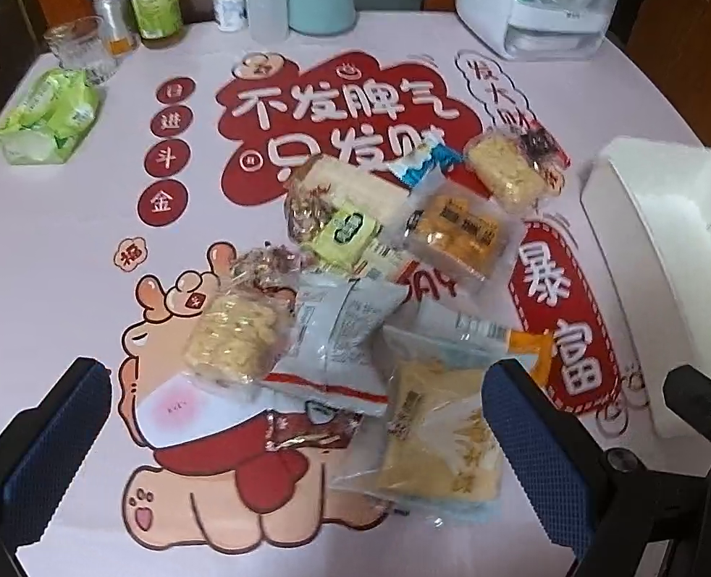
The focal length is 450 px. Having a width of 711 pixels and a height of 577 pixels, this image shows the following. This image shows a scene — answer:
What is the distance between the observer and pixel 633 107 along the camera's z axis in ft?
1.97

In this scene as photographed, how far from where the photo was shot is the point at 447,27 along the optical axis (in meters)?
0.65

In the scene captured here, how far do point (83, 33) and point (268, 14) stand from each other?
0.914 ft

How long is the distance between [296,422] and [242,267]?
0.438 ft

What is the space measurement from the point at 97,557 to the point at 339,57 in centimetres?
65.1

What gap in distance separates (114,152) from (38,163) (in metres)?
0.11

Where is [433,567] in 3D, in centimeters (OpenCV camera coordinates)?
(6.5, 21.0, 28.4)

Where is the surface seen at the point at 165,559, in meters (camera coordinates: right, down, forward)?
(-0.130, 0.207, 0.265)

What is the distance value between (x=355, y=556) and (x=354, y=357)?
0.495 feet

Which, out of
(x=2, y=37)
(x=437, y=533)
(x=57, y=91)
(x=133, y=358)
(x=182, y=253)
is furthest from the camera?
(x=2, y=37)

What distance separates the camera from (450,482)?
292 millimetres

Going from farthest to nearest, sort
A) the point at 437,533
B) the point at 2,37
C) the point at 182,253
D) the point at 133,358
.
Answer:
the point at 2,37
the point at 182,253
the point at 133,358
the point at 437,533

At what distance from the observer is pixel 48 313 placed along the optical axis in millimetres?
346

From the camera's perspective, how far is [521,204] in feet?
1.44

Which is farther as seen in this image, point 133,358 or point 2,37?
point 2,37

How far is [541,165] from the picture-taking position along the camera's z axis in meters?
0.49

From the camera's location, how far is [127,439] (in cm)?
30.6

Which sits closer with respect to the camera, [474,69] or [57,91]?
[57,91]

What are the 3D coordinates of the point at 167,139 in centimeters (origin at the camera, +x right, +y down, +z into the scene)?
(-21.8, -17.4, 46.8)

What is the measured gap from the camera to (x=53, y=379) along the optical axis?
12.49 inches

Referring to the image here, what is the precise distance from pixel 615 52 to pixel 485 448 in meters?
0.82

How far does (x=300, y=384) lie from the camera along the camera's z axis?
32.3 cm

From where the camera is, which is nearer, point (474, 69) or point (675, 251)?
point (675, 251)
